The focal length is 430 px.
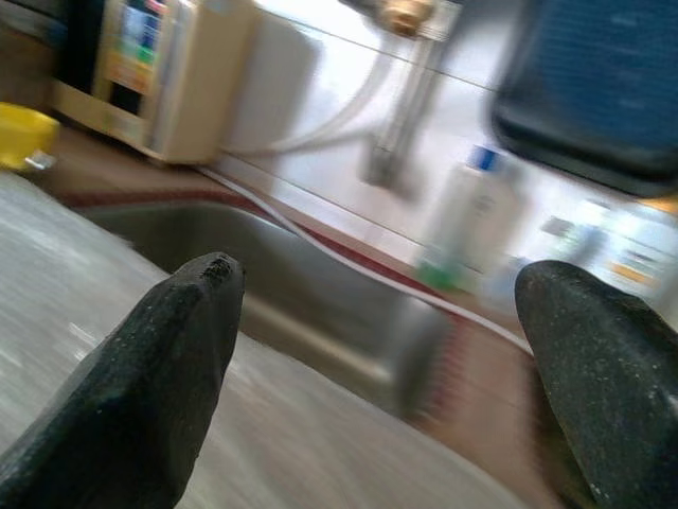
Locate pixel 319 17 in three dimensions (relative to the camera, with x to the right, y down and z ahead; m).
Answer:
(-0.031, -0.363, 0.672)

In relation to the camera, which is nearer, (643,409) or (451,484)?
(643,409)

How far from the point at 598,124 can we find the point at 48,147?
611mm

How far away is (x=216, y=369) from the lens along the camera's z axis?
0.268ft

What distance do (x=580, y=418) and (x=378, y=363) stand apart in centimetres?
53.6

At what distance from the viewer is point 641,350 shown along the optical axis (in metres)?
0.064

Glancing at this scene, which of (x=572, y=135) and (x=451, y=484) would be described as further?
(x=572, y=135)

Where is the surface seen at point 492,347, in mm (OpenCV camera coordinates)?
(176, 116, 482)

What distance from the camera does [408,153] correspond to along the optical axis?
0.644 metres

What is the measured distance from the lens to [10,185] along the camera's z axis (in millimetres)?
341

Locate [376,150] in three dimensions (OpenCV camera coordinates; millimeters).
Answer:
(56, -142, 628)

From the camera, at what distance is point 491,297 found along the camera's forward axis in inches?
21.92

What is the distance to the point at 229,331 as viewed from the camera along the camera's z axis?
0.090 metres

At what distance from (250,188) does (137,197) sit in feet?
0.790

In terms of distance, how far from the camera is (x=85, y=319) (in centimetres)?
22.9

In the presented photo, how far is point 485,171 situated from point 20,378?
1.733 ft

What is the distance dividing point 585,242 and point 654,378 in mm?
520

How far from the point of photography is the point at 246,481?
0.578 feet

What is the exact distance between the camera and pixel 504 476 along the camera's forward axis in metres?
0.282

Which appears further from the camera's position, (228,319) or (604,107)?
(604,107)

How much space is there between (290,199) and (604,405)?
0.675m

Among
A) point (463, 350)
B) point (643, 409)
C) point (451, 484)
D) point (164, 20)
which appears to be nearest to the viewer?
point (643, 409)

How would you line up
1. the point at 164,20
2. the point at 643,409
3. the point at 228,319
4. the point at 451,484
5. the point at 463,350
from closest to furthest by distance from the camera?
the point at 643,409, the point at 228,319, the point at 451,484, the point at 463,350, the point at 164,20
